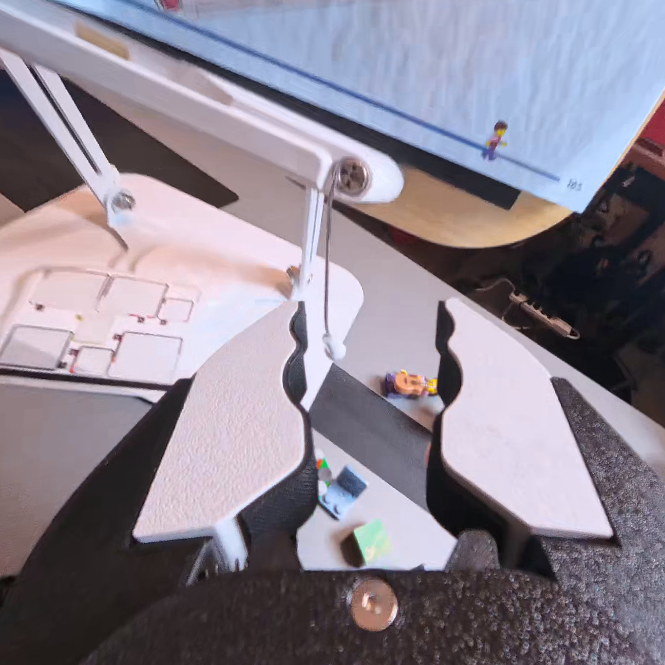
1. Could you work out the distance between the black strip seen at x=361, y=412 and pixel x=638, y=295?
169 centimeters
2. Please identify which of the black strip seen at x=361, y=412 and pixel x=638, y=295 is nearest the camera.
the black strip seen at x=361, y=412
3. How far back from the lens is the toy minifigure seen at x=409, y=383?
25 centimeters
4. how far away is the green tile seen at x=371, y=547 from the camera in this shot
19 centimeters
5. Could you estimate how far pixel x=425, y=233 is from the camera?
14 centimeters
6. please estimate depth for pixel x=494, y=474
7 centimeters
7. please estimate depth for pixel x=155, y=216
31 centimeters
8. distance camera pixel x=433, y=261
166 centimeters
